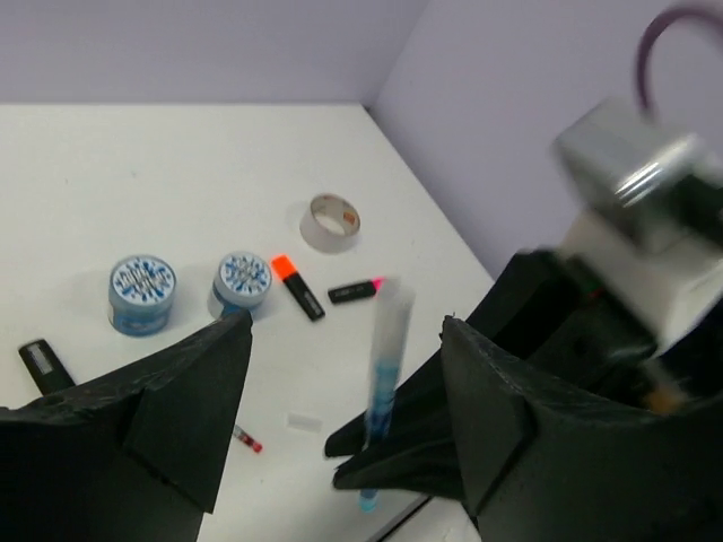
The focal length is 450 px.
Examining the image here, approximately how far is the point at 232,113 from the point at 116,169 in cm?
24.8

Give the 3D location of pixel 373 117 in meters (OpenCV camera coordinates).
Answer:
(0.027, -0.362, 1.021)

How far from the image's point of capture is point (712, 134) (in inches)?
23.04

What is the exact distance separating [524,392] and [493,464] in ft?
0.06

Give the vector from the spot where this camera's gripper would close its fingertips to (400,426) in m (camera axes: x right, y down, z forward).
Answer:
(0.022, 0.047, 0.037)

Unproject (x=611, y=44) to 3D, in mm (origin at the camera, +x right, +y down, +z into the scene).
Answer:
(366, -337, 641)

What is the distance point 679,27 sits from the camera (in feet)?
1.91

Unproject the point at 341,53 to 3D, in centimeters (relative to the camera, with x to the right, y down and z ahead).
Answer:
(-3.8, -42.0, 83.7)

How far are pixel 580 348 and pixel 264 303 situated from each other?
48.6cm

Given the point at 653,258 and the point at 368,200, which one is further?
the point at 368,200

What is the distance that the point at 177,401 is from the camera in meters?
0.09

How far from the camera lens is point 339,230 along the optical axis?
28.54 inches

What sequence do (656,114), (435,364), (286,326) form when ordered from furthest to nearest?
(656,114) > (286,326) > (435,364)

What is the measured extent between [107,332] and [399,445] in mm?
421

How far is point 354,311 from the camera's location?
649 mm

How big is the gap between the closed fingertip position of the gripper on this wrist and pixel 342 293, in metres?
0.49

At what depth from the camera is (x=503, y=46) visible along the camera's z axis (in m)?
0.76

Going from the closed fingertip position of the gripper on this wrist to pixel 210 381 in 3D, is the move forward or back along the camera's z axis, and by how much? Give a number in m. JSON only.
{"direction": "back", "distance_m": 0.039}

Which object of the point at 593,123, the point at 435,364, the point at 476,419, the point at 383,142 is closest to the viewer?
the point at 476,419

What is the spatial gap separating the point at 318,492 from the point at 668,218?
455 mm

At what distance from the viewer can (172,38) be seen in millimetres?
636

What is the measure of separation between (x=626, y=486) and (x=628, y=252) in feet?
0.43

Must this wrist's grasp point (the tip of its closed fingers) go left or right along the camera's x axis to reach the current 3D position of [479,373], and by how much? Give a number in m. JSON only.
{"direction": "right", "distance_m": 0.032}

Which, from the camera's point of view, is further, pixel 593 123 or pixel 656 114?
pixel 656 114

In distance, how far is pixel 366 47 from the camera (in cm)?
85.7

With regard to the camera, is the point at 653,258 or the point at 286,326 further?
the point at 286,326

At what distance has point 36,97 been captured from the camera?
1.978ft
